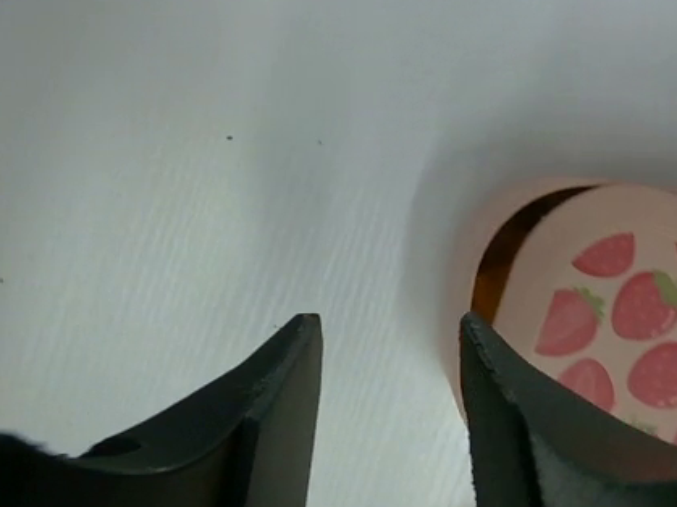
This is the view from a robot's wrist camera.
> What depth does the camera see pixel column 469, row 28 at, in centimetres?
22.6
> What's the z-distance of pixel column 546, row 304 from the camera, in centimetres?
19.5
> Check whether the distance from the camera to pixel column 235, row 423 is below 4 centimeters.
no
> Range to pixel column 254, row 147, in centimetres?
23.4
> Could you estimate how far pixel column 228, row 34 is from the camera, in centimetres?
22.6
> Can you tell if pixel column 189, row 2 is more than 9 centimeters away from the camera?
yes
